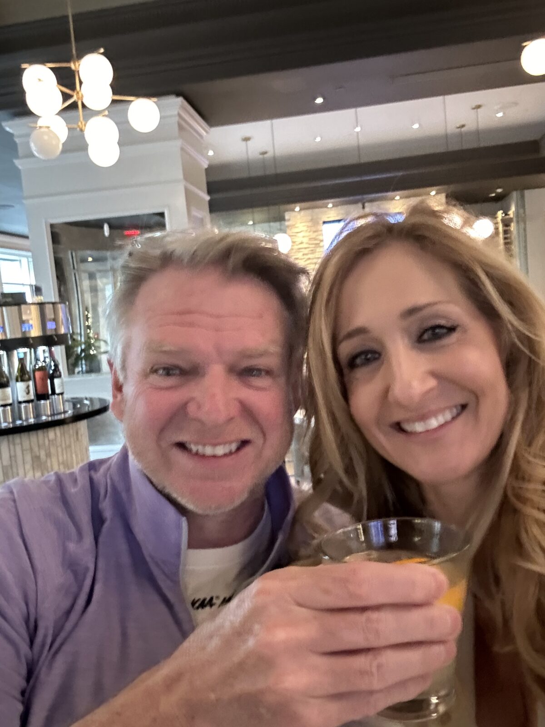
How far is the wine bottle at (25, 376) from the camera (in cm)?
306.8
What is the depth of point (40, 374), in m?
3.156
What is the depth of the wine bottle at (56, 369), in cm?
324.2
